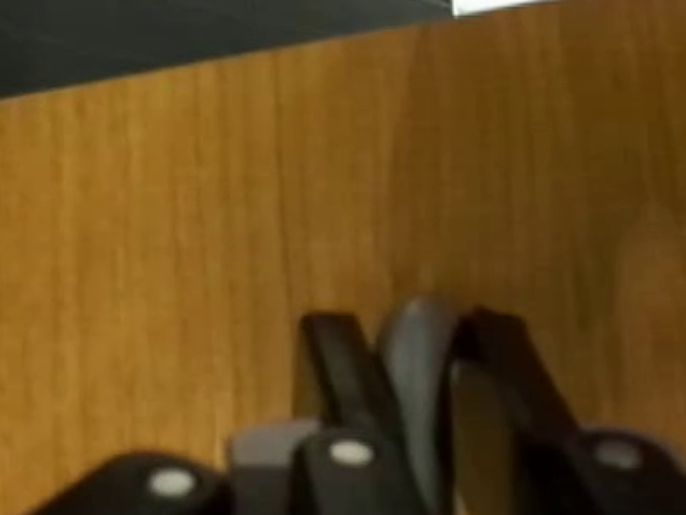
* **camera-to-spot at <151, 469> distance:** 4.7 inches
* **closest to lens, the spot at <323, 514> or the spot at <494, 505>:** The spot at <323, 514>
* **distance from camera to the spot at <387, 463>:** 5.0 inches
* **camera-to-spot at <617, 444> distance:** 5.3 inches
